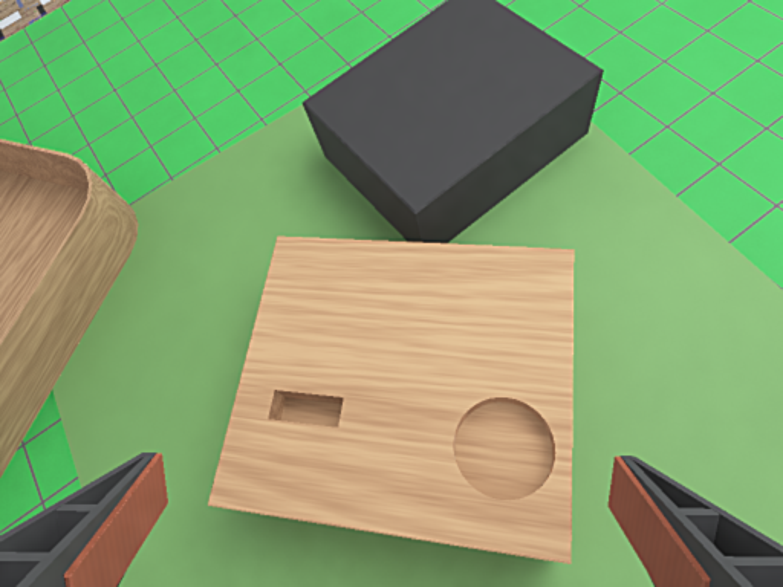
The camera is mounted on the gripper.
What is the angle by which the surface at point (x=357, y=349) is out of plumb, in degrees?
90°

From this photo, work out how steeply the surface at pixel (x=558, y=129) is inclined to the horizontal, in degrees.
90°

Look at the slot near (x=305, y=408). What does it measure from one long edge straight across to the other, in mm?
11 millimetres

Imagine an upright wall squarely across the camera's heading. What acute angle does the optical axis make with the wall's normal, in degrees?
64°

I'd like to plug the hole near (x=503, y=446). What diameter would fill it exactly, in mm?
34 millimetres

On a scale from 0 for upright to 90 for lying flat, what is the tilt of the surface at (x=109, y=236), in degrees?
0°

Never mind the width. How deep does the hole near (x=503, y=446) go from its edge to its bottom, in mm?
8 millimetres

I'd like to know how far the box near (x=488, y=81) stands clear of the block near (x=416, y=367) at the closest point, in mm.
14 millimetres

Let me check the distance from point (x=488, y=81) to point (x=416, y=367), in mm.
140 millimetres

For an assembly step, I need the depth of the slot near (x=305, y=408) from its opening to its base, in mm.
12 millimetres

